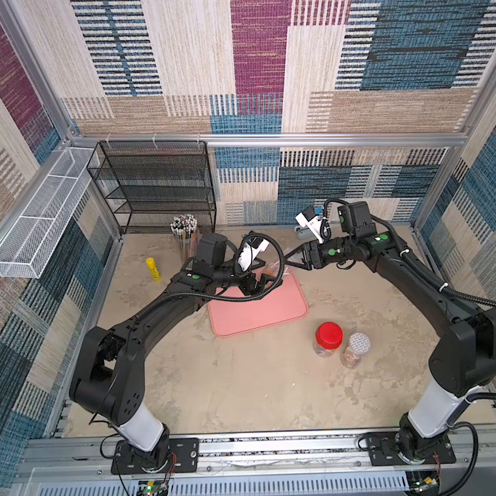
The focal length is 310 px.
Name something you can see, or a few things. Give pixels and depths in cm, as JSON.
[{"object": "red lid candy jar", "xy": [329, 335], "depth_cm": 85.1}, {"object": "patterned lid candy jar", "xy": [359, 344], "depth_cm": 80.5}]
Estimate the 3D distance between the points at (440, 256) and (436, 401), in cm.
71.2
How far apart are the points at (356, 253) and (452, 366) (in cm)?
26.0
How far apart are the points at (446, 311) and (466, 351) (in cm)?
6.4
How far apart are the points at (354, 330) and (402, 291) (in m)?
0.411
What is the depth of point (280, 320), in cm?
97.2
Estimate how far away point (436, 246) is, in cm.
116.4
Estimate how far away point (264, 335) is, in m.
0.950
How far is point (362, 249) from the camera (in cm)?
62.7
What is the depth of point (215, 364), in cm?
89.2
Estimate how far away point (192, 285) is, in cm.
63.4
